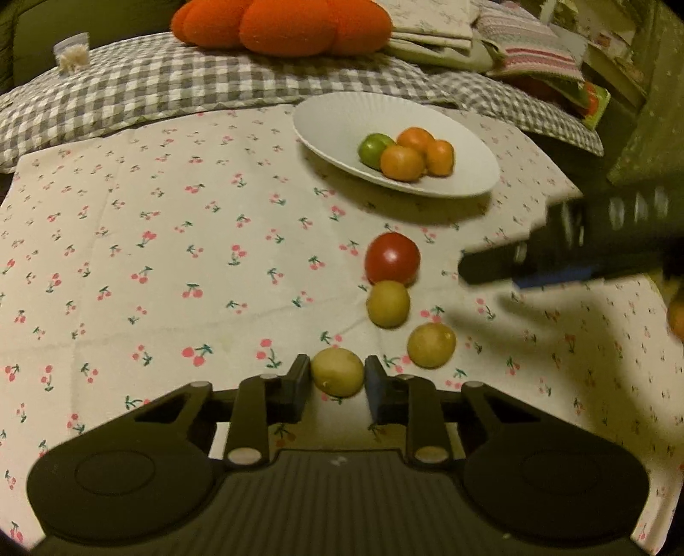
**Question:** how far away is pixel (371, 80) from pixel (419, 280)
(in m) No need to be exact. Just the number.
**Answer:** 0.34

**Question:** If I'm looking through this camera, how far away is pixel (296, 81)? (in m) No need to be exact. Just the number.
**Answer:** 0.36

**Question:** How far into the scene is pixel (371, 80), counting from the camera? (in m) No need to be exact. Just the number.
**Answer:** 0.39

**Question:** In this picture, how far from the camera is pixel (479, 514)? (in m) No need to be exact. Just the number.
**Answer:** 0.04

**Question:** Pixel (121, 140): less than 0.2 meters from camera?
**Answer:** no

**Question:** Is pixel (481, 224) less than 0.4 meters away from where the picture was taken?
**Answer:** yes

